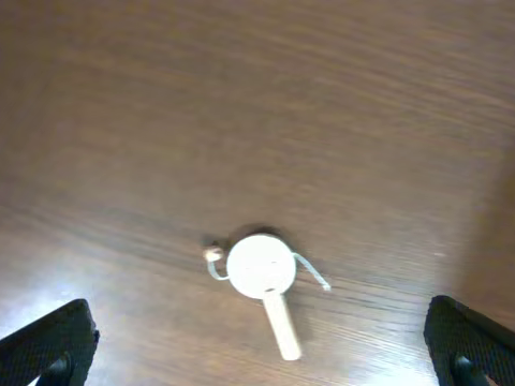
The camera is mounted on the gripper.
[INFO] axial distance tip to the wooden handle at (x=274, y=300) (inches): 5.2
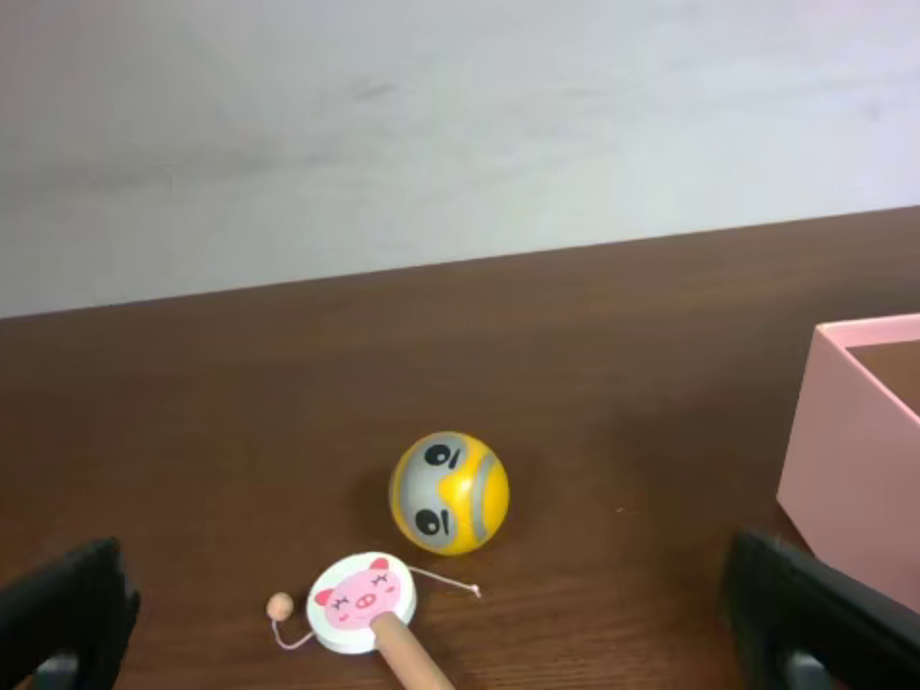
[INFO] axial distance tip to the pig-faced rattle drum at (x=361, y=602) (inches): 5.1
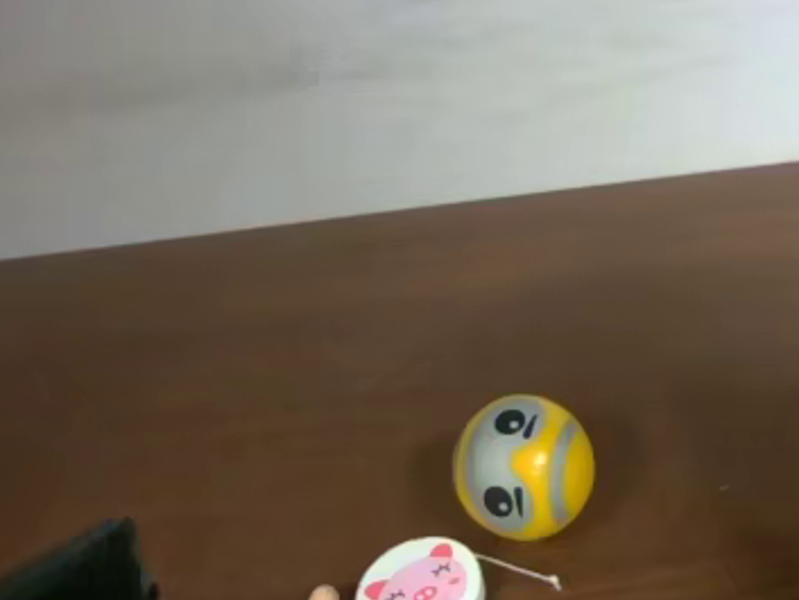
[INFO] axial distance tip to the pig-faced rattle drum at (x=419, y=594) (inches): 5.2
